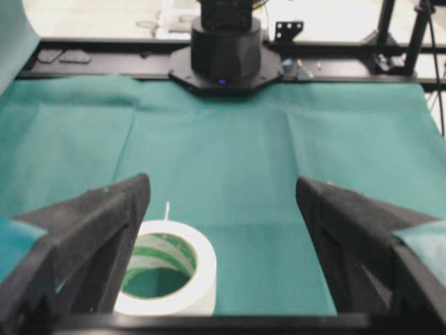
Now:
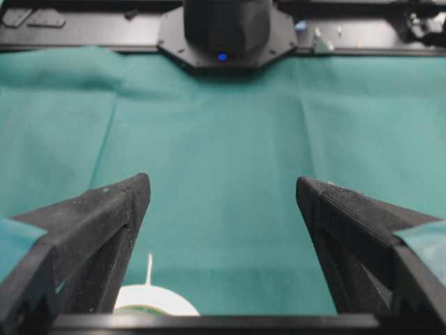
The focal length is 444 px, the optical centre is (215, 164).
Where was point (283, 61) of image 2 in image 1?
[272, 86]
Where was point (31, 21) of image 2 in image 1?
[62, 58]
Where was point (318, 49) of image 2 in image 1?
[300, 77]
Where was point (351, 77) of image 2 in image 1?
[328, 98]
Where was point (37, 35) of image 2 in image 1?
[68, 68]
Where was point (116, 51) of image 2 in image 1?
[134, 78]
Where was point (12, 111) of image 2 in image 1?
[49, 121]
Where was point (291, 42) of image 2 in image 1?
[278, 72]
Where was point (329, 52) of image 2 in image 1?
[310, 79]
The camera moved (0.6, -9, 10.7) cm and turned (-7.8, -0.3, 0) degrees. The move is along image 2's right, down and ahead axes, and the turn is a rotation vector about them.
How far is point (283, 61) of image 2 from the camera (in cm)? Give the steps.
Same point in image 1: (272, 86)
Lens distortion: small
With the camera's turn undone = (272, 86) rotated by (7.8, 0.3, 0) degrees = (276, 22)
Shift in y = 22 - 61 = -39 px
Pixels from centre = 22 - 164 = -142 px
Depth = (focal length * move down - pixels from centre * move ahead) / shift = (444 * (-9) - (-142) * 10.7) / (-39) = (-3996 - (-1519.4)) / (-39) = -2476.6 / (-39) = 63.5 cm
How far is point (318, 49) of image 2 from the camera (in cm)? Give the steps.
Same point in image 1: (300, 77)
Lens distortion: small
With the camera's turn undone = (300, 77) rotated by (7.8, 0.3, 0) degrees = (306, 12)
Shift in y = 12 - 49 = -37 px
Pixels from centre = 12 - 164 = -152 px
Depth = (focal length * move down - pixels from centre * move ahead) / shift = (444 * (-9) - (-152) * 10.7) / (-37) = (-3996 - (-1626.4)) / (-37) = -2369.6 / (-37) = 64.0 cm
